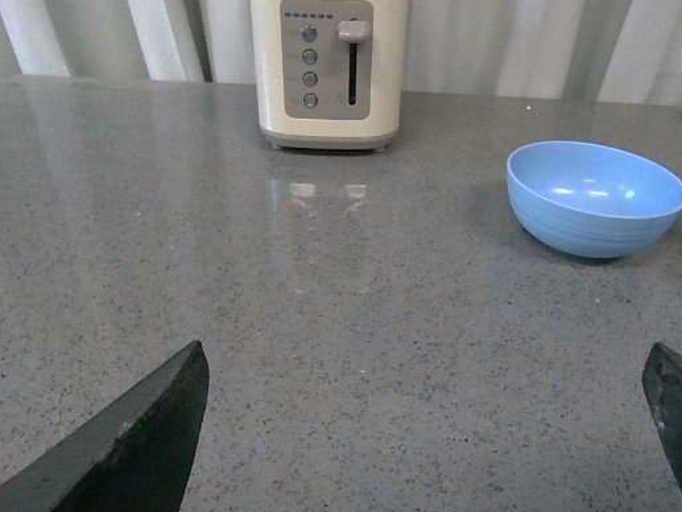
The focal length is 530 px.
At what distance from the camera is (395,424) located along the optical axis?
0.877 ft

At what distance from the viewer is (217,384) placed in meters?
0.291

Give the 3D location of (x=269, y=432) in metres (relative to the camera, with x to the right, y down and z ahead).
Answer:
(-0.035, 0.088, 0.265)

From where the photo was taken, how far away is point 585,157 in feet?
1.452

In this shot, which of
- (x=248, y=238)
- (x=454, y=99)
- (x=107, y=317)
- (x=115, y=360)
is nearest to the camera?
(x=115, y=360)

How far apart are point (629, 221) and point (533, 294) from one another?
8.0 centimetres

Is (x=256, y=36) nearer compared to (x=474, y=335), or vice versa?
(x=474, y=335)

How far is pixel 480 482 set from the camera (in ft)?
0.785

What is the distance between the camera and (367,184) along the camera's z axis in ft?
1.662

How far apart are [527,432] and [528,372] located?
0.043 meters

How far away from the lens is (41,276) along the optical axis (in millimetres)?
380

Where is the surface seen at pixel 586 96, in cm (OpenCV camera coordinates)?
(36.9, -23.9, 76.6)

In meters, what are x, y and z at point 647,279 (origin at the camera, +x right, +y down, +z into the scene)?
(0.226, 0.017, 0.374)

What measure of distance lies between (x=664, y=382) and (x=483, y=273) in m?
0.291

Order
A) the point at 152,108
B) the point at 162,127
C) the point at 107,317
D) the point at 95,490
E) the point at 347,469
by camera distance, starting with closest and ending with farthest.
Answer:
the point at 95,490
the point at 347,469
the point at 107,317
the point at 162,127
the point at 152,108

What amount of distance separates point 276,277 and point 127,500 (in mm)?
302

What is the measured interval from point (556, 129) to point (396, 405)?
0.505m

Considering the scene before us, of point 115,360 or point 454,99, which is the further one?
point 454,99

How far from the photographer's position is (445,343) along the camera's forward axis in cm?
31.8

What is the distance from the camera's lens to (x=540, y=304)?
34.9 centimetres

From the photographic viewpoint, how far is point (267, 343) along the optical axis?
32.0 centimetres

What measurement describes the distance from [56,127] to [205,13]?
26.5cm
